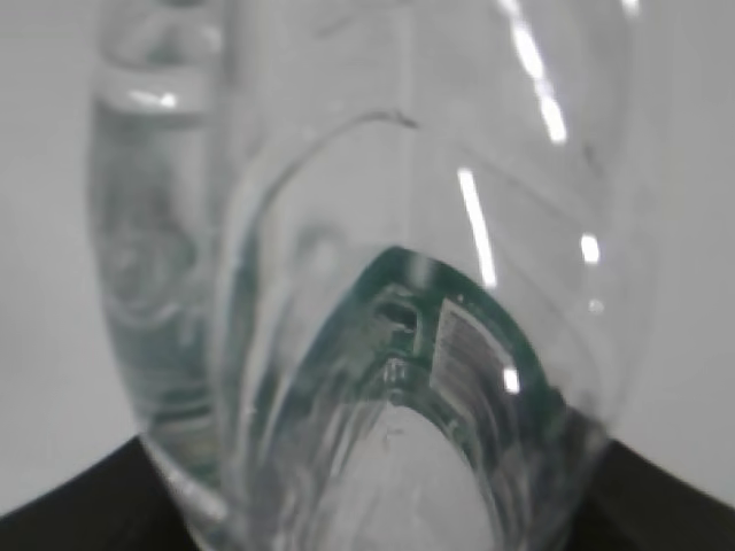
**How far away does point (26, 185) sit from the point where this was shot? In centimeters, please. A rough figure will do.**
26 centimeters.

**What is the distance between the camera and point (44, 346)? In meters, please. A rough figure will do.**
0.29 meters.

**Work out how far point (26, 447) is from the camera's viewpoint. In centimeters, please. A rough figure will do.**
28 centimeters.

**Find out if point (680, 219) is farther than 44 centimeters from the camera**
No.

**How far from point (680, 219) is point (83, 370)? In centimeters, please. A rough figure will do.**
32 centimeters.

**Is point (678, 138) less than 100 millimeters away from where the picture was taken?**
No.

